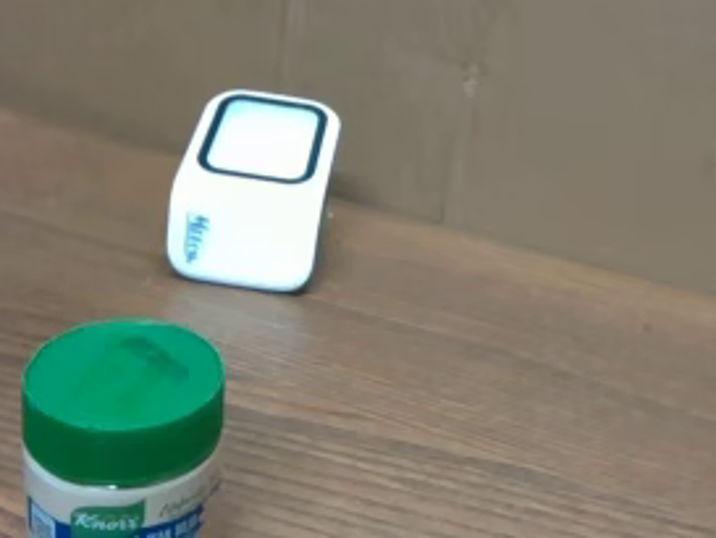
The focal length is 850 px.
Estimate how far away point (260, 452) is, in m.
0.39
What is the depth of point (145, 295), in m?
0.50
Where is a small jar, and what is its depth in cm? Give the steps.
Position in the image: (121, 397)
Edge pixels: (27, 467), (216, 467)
Apparent size = 216 - 27 = 189 px
True size ≈ 5.8 cm
Depth = focal length × true size / apparent size = 850 × 5.8 / 189 = 26.1 cm
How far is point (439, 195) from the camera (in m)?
0.66
